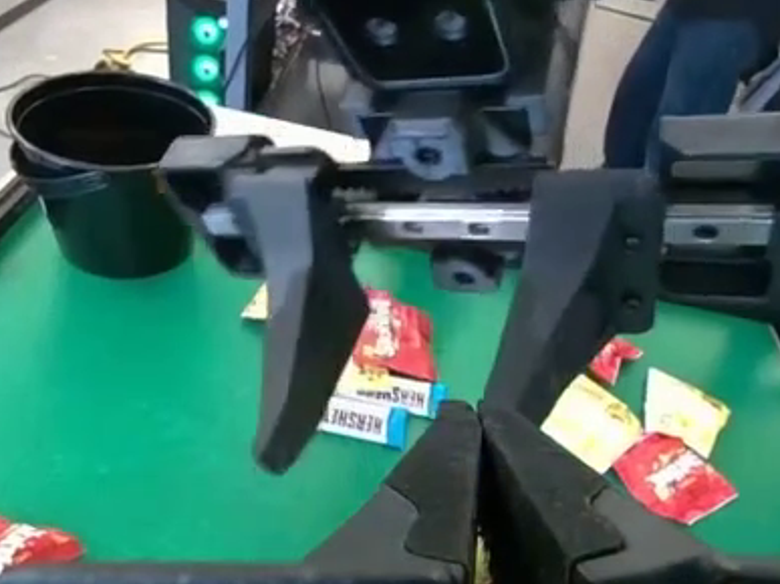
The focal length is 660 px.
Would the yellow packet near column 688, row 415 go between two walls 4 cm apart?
no
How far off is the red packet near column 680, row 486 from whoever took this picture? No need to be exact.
roughly 49 cm
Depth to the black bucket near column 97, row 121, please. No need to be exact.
roughly 55 cm
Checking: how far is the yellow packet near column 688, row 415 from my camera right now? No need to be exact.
roughly 54 cm
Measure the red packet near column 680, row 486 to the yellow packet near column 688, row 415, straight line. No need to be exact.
roughly 7 cm
